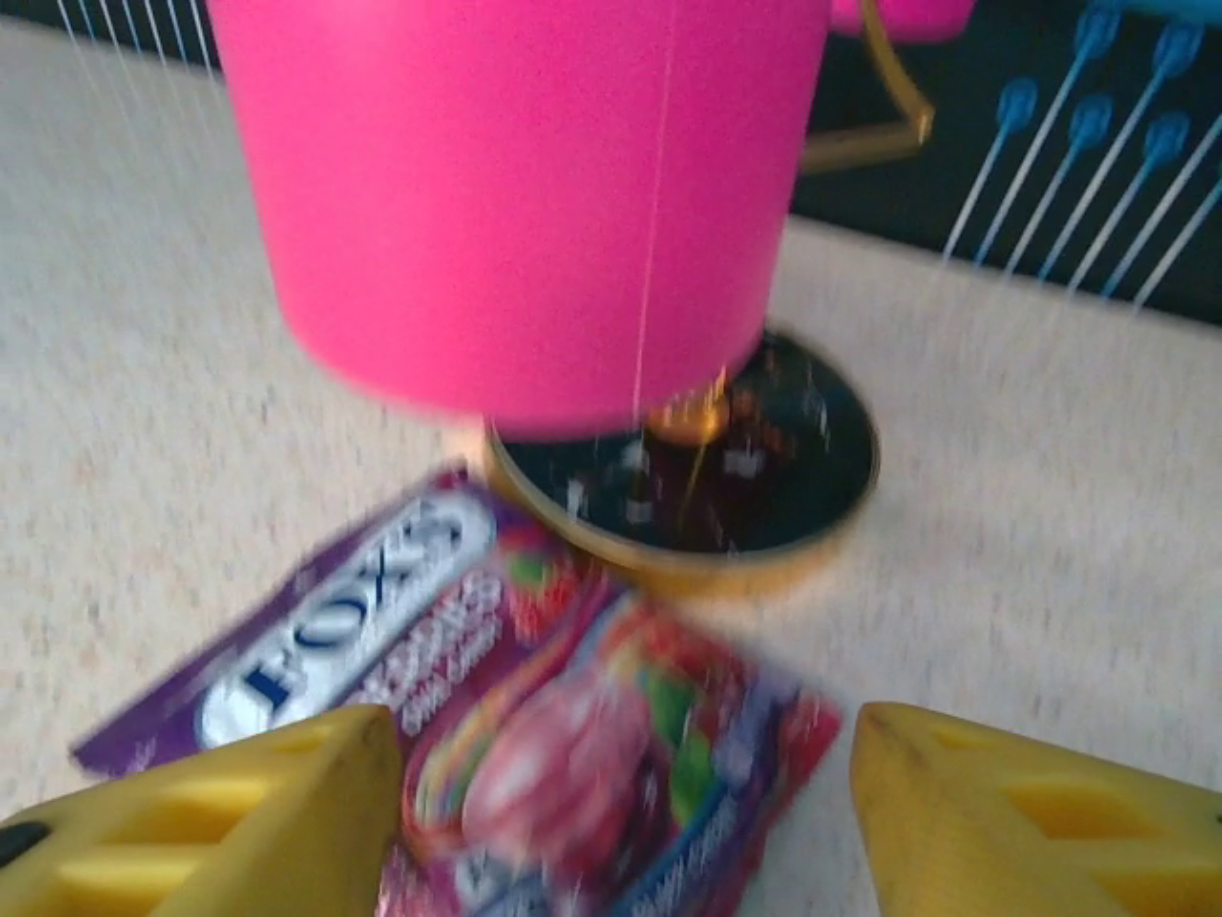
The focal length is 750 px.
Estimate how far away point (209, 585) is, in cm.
23.7
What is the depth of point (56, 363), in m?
0.298
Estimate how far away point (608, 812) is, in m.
0.175
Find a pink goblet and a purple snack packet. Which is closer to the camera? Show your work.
Pink goblet: at (516, 191), depth ~ 7.8 cm
Purple snack packet: at (554, 746), depth ~ 18.2 cm
Depths: 7.8 < 18.2
Closer: pink goblet
